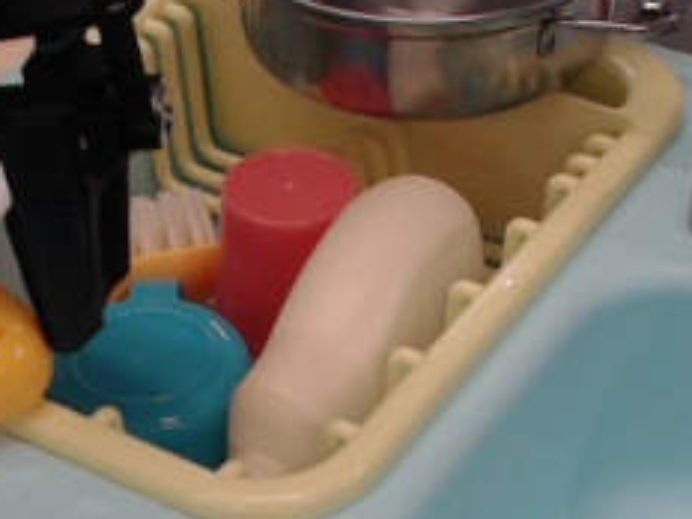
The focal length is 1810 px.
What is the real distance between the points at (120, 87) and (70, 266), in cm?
3.4
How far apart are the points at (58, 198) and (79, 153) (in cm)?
0.9
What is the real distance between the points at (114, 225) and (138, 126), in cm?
3.6
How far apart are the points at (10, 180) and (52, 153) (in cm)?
1.1
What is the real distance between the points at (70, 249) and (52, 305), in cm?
1.5
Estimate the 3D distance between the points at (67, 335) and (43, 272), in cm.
1.5
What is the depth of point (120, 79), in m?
0.316
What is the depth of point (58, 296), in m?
0.338
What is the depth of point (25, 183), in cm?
32.1
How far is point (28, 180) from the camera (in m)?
0.320
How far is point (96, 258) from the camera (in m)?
0.332
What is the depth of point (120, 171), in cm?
34.4
